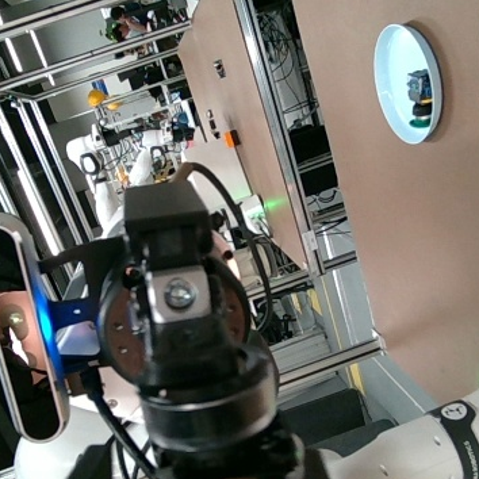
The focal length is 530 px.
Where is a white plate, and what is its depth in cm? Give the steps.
Position in the image: (403, 52)
Edge pixels: (393, 24), (422, 140)
Apparent size = √((422 - 393)² + (140 - 24)²) = 120 px
Real size ≈ 17.6 cm
Depth = focal length × real size / apparent size = 530 × 17.6 / 120 = 77.7 cm
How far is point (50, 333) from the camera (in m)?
0.257
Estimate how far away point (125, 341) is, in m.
0.243
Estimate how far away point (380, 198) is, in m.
1.104
